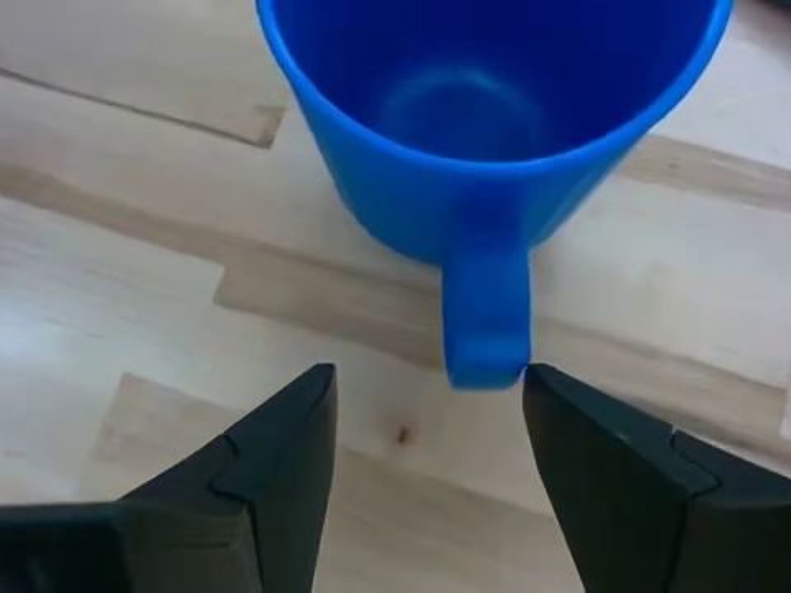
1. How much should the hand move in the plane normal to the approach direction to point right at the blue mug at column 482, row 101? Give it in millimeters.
right: 20 mm, then up: 53 mm
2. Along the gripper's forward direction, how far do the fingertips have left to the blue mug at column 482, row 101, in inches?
3.9 in
